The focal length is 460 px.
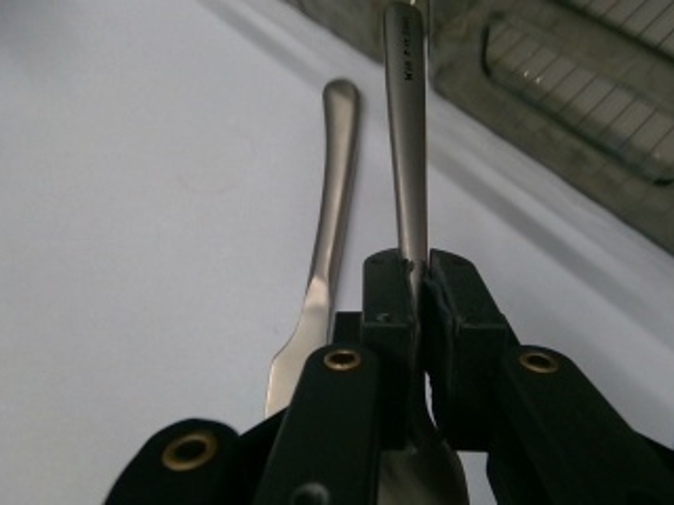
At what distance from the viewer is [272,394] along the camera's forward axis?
178 millimetres

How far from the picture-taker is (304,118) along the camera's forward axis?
22.7 centimetres

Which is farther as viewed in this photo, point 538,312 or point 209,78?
point 209,78

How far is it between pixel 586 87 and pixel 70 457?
232 millimetres

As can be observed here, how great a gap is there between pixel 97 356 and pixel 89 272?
4.1cm

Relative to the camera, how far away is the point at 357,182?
20.7cm

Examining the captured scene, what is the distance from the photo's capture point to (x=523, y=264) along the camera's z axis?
0.178 metres

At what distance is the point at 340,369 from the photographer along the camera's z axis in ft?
0.221

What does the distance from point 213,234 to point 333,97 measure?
0.088 metres

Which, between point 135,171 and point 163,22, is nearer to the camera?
point 135,171

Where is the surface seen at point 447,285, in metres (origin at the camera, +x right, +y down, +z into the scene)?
(0.020, 0.006, 0.082)

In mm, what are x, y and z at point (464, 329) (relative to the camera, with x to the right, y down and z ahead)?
(20, 12, 71)

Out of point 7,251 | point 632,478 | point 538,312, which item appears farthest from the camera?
point 7,251

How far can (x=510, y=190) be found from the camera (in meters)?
0.191

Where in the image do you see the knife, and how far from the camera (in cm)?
(329, 211), 20.1 cm

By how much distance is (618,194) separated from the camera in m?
0.167

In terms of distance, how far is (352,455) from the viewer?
0.168ft
